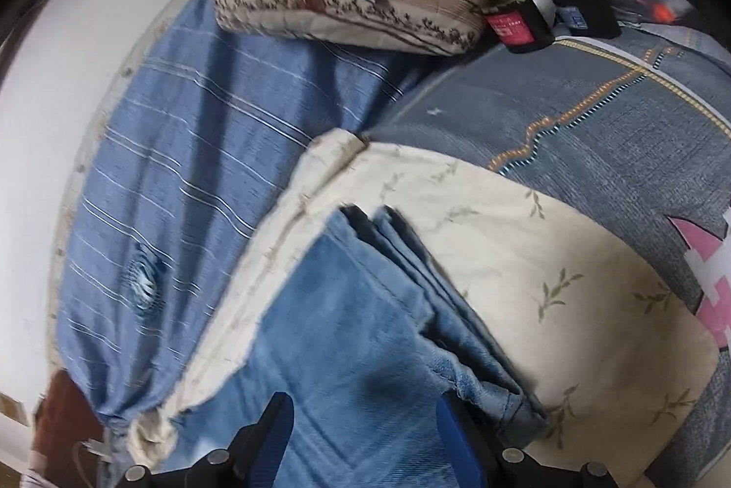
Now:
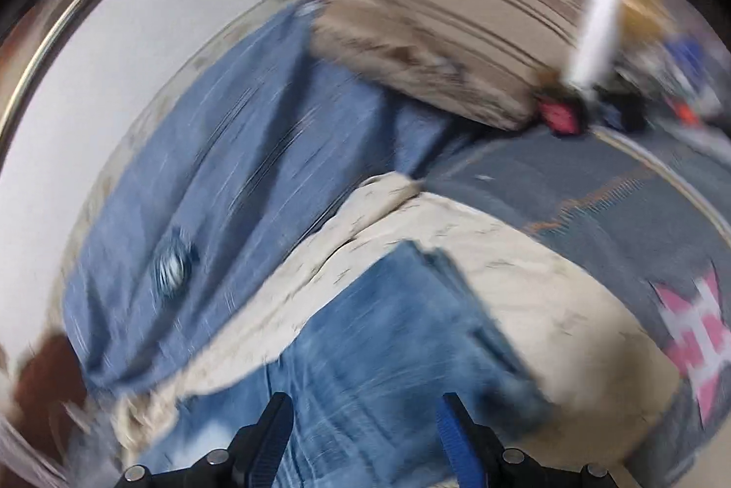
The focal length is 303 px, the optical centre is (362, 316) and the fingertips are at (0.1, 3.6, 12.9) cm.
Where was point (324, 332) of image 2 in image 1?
[273, 333]
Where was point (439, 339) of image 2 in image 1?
[393, 330]
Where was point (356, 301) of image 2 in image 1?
[301, 291]
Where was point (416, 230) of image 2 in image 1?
[365, 188]
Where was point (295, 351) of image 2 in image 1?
[254, 356]
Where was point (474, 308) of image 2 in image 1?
[432, 284]
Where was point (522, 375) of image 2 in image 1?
[503, 378]
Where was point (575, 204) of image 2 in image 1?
[547, 122]
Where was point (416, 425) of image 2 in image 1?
[374, 440]
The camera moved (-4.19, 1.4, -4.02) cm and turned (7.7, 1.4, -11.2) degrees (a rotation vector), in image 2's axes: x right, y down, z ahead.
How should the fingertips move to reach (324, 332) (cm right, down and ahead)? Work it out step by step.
Same point in image 1: (273, 333)
Lens distortion: small
With the camera's turn undone = (273, 333) rotated by (-7.7, -1.4, 11.2) degrees = (258, 356)
Disparity in x = 258 - 324 = -66 px
Pixels from centre = 258 - 362 = -104 px
Depth = (focal length · move right - pixels from centre · move ahead) / disparity = (303 · (-4.19) - (-104) · (-4.02)) / (-66) = (-1269.57 - 418.08) / (-66) = -1687.65 / (-66) = 25.6 cm
Right of the camera = (x - centre x) · depth / focal length = (324 - 362) · 25.6 / 303 = -3.2 cm
Down from the camera = (y - centre y) · depth / focal length = (332 - 316) · 25.6 / 303 = 1.4 cm
Offset = (right, down, depth) - fingertips = (-3.2, 1.4, 25.6) - (0.1, 3.6, 12.9) = (-3.3, -2.2, 12.7) cm
Is that point where the fingertips would close? no
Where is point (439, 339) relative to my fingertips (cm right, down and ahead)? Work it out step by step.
Same point in image 1: (393, 330)
Lens distortion: small
With the camera's turn undone = (393, 330) rotated by (-7.7, -1.4, 11.2) degrees = (379, 376)
Disparity in x = 379 - 439 = -60 px
Pixels from centre = 379 - 362 = 17 px
Depth = (focal length · move right - pixels from centre · move ahead) / disparity = (303 · (-4.19) - 17 · (-4.02)) / (-60) = (-1269.57 - (-68.34)) / (-60) = -1201.23 / (-60) = 20.0 cm
Right of the camera = (x - centre x) · depth / focal length = (439 - 362) · 20.0 / 303 = 5.1 cm
Down from the camera = (y - centre y) · depth / focal length = (339 - 316) · 20.0 / 303 = 1.5 cm
Offset = (right, down, depth) - fingertips = (5.1, 1.5, 20.0) - (0.1, 3.6, 12.9) = (5.0, -2.1, 7.1) cm
Is that point where the fingertips would close? no
